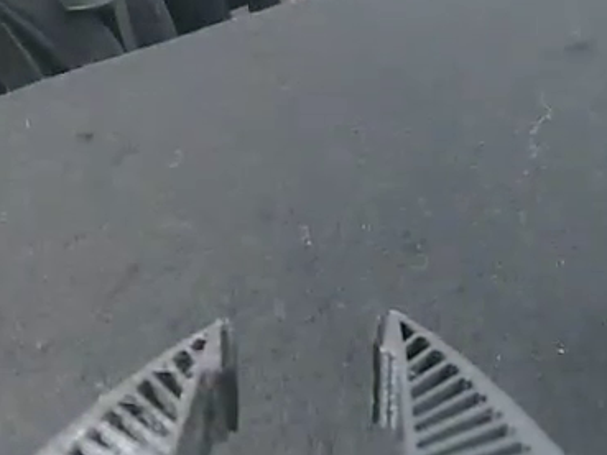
Between the point at column 35, row 398 and the point at column 392, row 66, the lens is nearest to the point at column 35, row 398.
From the lens, the point at column 458, row 73 is about 34.1 cm away.
From the lens, the point at column 472, row 278 is about 27.4 cm away.
Depth-wise, of the point at column 275, row 421 and the point at column 369, row 196, the nearer is the point at column 275, row 421.
From where the picture was taken, the point at column 272, row 260 is about 30.0 cm away.
The Euclidean distance from the point at column 272, row 260 to the point at column 472, row 278 measures 7.9 cm.
